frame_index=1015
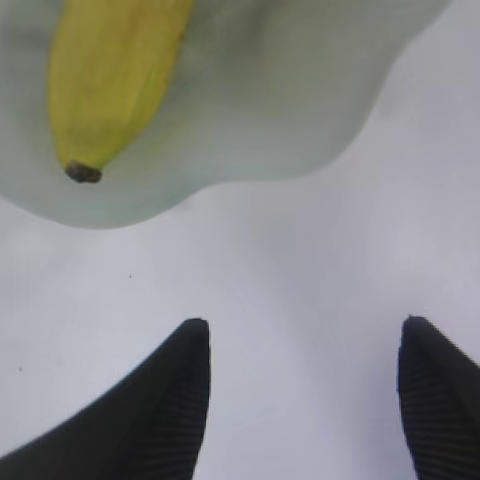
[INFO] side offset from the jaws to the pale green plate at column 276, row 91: 0.4 in to the left
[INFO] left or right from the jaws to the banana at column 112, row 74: left
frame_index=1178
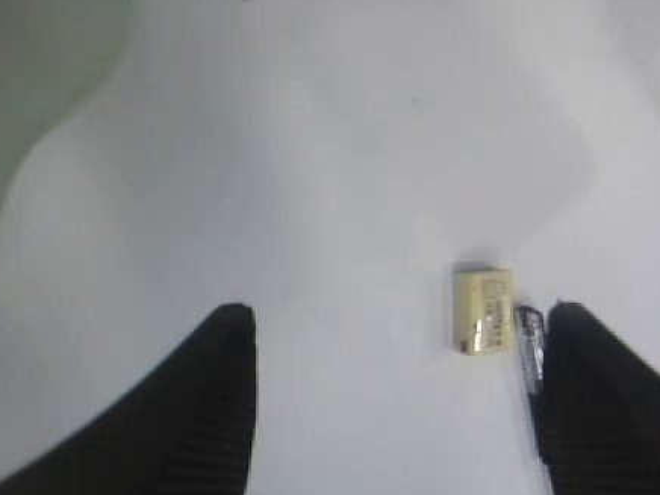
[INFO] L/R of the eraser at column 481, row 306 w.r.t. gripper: right
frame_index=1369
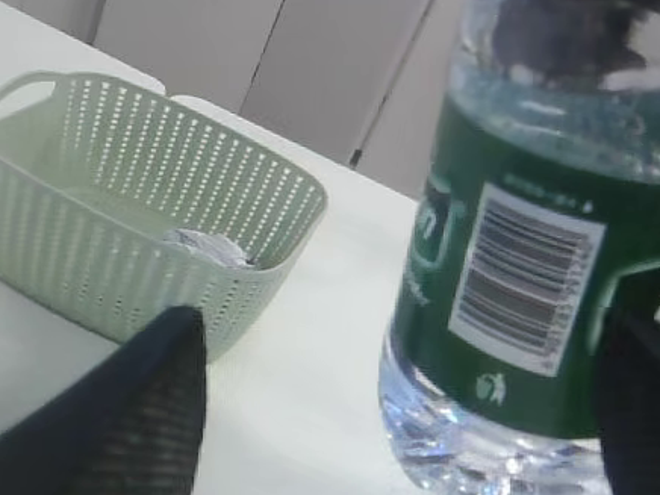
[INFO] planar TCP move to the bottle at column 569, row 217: 1.1 in to the right, 0.8 in up
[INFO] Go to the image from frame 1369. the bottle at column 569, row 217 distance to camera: 4.8 in
